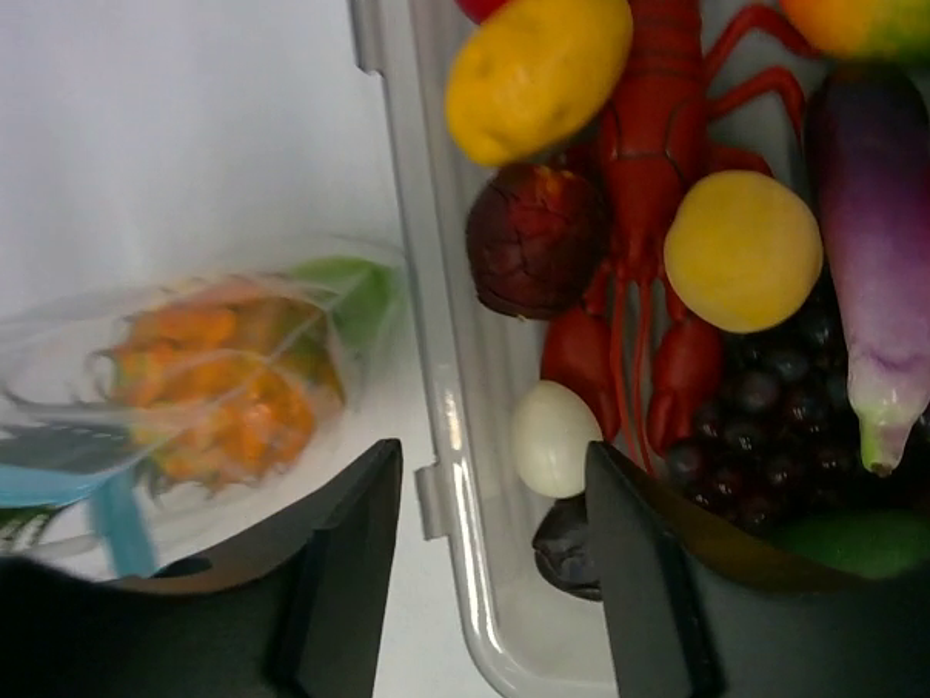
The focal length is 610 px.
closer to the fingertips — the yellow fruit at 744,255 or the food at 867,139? The yellow fruit.
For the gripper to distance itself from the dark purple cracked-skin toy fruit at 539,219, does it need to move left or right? Left.
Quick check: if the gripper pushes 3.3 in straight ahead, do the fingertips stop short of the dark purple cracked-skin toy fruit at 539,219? Yes.
